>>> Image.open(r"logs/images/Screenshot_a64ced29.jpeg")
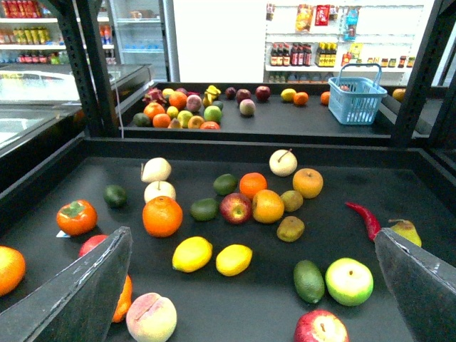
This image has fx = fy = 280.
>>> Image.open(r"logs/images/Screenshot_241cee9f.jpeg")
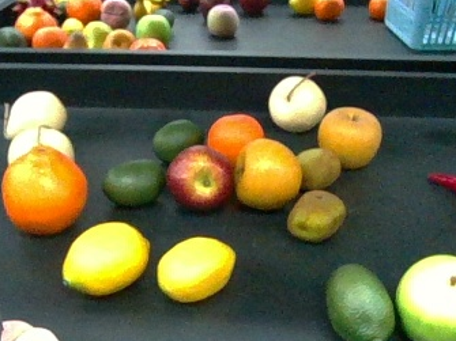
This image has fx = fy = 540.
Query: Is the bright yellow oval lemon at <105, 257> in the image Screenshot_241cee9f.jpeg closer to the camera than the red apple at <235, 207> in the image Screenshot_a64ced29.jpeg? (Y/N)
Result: Y.
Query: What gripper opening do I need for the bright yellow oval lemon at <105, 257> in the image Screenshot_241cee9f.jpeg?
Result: Roughly 0.089 meters.
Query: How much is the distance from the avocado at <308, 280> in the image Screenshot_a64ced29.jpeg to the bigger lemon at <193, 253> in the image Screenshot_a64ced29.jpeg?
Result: Roughly 0.239 meters.
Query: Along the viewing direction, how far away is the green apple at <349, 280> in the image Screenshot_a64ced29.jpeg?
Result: Roughly 0.534 meters.
